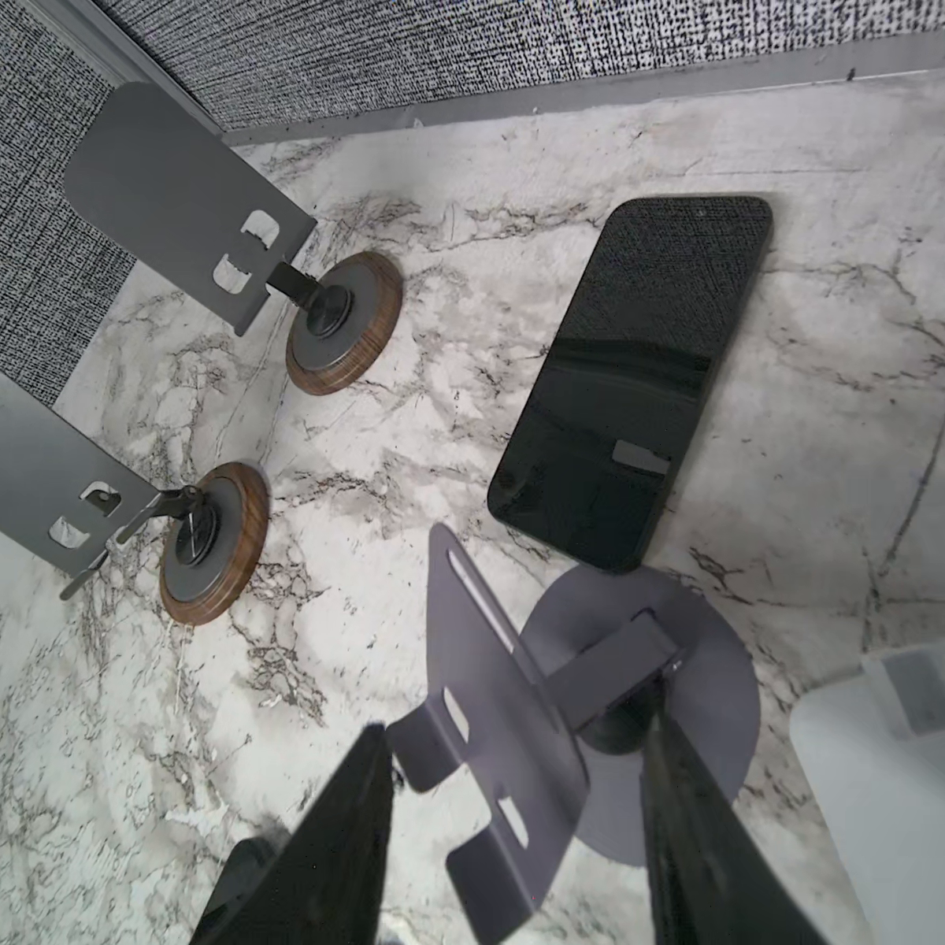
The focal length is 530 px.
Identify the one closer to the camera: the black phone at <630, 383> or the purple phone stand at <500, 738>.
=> the purple phone stand
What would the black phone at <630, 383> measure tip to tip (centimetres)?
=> 14.8 cm
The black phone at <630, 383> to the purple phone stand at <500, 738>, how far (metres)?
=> 0.135 m
